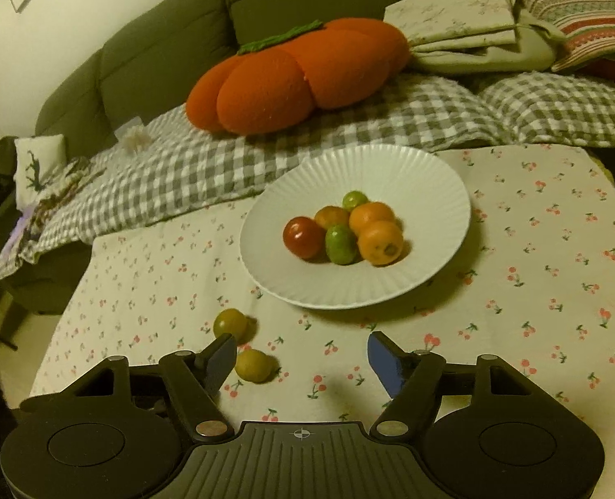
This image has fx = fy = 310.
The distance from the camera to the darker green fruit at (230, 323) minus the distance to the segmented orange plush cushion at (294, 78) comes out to -8.2 cm.
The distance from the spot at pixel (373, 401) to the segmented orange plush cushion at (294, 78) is 34.6 cm.
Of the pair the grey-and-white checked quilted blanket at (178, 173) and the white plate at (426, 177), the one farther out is the grey-and-white checked quilted blanket.
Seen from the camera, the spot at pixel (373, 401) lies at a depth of 18.7 cm.
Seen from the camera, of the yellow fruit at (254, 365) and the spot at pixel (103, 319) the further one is the spot at pixel (103, 319).
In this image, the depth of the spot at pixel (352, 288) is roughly 22.3 cm.
